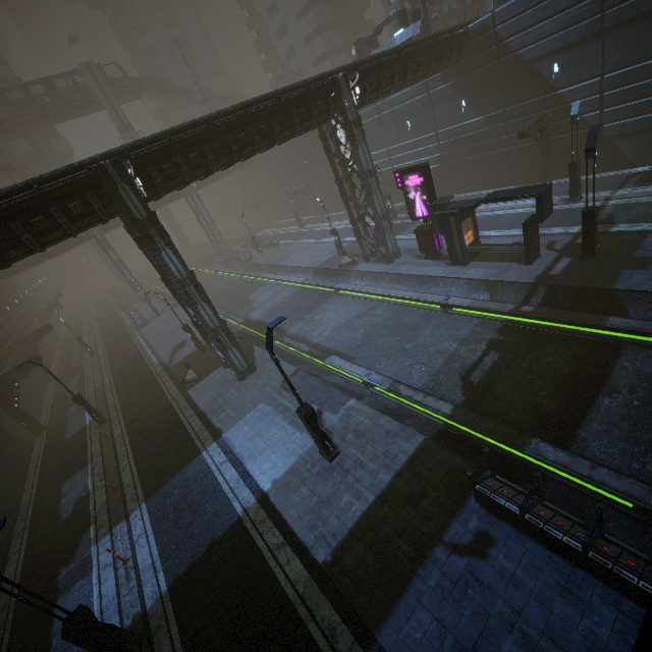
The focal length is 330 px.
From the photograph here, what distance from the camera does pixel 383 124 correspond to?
3341 cm

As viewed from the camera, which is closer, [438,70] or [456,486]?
[456,486]

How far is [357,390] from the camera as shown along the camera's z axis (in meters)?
15.8

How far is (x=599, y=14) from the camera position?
18984mm

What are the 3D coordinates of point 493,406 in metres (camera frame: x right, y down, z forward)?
(6.34, 3.06, 12.34)

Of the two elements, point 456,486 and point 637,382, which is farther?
point 637,382

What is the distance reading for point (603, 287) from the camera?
13695 mm

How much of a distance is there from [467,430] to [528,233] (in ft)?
35.2

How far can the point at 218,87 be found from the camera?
67.9 m

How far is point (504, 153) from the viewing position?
1051 inches

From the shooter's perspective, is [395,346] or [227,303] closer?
[395,346]

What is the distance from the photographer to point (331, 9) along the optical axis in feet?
158

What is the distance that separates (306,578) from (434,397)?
7421 millimetres

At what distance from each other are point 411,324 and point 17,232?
1784 cm

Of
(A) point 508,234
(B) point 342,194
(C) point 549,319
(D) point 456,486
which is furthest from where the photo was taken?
(B) point 342,194

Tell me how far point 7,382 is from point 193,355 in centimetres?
1174

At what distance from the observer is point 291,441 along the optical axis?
43.8 feet

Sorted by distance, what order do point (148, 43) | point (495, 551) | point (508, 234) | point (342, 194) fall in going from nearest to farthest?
point (495, 551), point (508, 234), point (342, 194), point (148, 43)

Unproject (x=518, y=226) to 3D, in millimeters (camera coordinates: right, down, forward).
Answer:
(12536, -6484, 21281)

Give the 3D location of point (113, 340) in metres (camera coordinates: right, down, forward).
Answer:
(-23.82, 1.66, 36.56)

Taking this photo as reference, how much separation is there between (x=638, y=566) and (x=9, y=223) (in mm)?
20288

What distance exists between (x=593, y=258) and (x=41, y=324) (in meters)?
60.3

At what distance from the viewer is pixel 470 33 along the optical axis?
23.8 m
